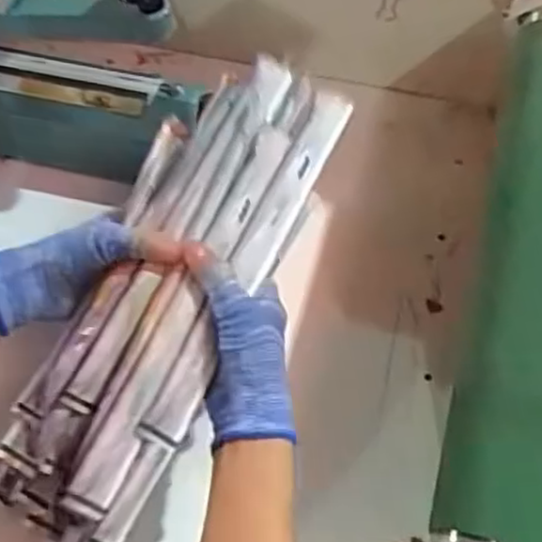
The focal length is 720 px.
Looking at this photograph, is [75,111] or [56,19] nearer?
[56,19]

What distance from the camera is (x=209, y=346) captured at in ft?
1.506

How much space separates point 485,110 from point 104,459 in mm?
466

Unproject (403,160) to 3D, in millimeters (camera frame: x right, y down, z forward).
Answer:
(123, -103, 681)

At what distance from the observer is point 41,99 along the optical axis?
0.611m

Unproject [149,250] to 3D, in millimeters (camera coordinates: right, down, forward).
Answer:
(-78, -13, 460)

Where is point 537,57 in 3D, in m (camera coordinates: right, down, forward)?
(0.192, -0.154, 0.532)

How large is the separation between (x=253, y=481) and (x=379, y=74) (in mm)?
439

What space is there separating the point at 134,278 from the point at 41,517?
0.162m

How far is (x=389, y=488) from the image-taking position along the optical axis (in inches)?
20.04

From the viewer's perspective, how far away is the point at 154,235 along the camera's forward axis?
464 millimetres

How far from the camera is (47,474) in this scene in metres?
0.442

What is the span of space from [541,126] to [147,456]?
35.6cm

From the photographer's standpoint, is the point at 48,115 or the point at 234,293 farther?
the point at 48,115

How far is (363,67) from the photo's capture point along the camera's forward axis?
698 millimetres

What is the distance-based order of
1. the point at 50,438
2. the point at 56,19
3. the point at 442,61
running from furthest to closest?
the point at 442,61 > the point at 56,19 > the point at 50,438

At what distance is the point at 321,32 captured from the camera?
2.210 feet

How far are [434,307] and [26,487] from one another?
34.5cm

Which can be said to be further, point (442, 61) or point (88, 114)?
point (442, 61)

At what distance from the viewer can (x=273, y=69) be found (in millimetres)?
524

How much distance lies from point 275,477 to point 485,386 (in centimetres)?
12.6

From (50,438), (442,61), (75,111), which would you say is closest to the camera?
(50,438)

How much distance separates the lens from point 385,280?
2.028 ft
